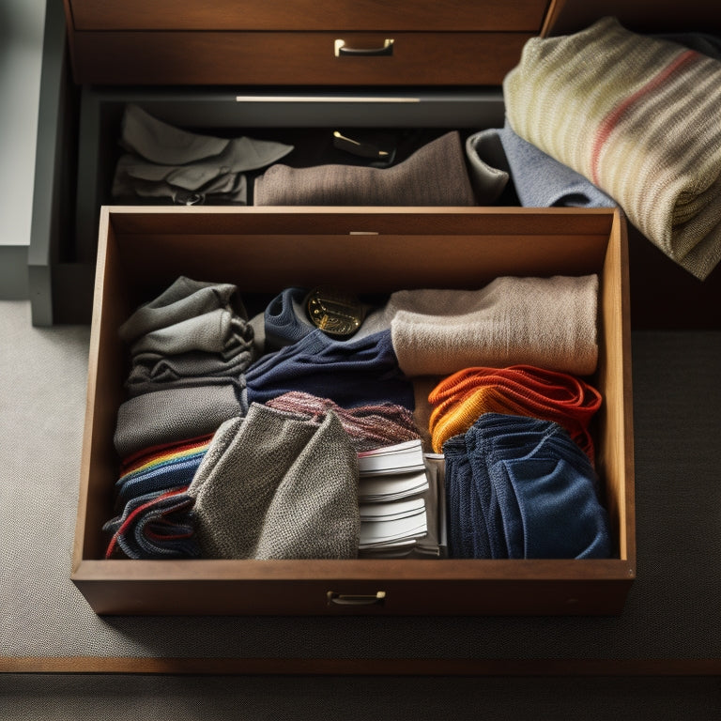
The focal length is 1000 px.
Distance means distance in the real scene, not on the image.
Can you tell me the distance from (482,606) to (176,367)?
0.52 metres

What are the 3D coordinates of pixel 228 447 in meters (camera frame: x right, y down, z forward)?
(-0.17, 0.11, 1.26)

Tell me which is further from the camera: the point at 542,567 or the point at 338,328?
the point at 338,328

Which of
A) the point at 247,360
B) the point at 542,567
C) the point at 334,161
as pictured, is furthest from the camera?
the point at 334,161

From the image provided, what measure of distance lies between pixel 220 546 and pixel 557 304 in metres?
0.57

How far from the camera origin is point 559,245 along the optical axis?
4.71ft

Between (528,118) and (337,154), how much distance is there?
35 cm

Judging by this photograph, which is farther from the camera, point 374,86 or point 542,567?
point 374,86

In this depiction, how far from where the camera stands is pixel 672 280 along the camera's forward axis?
4.96 ft

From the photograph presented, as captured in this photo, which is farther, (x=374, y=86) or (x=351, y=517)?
(x=374, y=86)

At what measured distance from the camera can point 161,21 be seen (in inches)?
62.1

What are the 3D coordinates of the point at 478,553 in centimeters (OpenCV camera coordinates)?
(15, 24, 126)

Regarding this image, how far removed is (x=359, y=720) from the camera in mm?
1266

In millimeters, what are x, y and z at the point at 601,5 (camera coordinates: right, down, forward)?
(361, -533, 1500)

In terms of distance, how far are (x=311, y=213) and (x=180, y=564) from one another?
20.2 inches

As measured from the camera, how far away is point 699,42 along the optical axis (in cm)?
150

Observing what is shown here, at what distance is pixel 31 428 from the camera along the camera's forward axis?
148 cm

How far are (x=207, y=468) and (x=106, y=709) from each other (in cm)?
33

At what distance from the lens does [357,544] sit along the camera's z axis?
4.01 feet

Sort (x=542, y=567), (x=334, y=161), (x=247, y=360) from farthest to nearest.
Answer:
(x=334, y=161)
(x=247, y=360)
(x=542, y=567)

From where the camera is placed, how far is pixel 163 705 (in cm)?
127

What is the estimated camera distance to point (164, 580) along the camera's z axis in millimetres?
1168

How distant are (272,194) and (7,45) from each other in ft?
1.94
